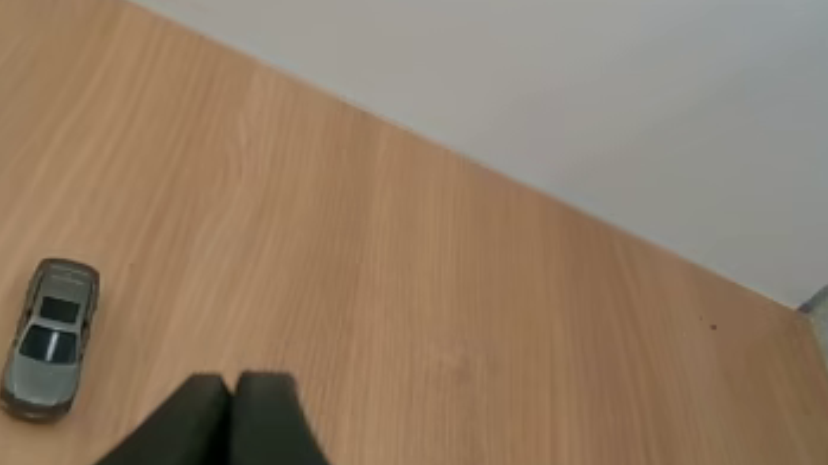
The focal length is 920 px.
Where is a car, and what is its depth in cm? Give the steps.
Position in the image: (39, 385)
Edge pixels: (32, 418), (67, 262)
Span in pixels = √((67 - 32)² + (418 - 262)²) = 160 px
True span ≈ 6.1 cm
Depth = focal length · true span / span in pixels = 920 · 6.1 / 160 = 35.1 cm
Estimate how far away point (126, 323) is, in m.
0.38
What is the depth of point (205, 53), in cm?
52.9
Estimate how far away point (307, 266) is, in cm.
44.8
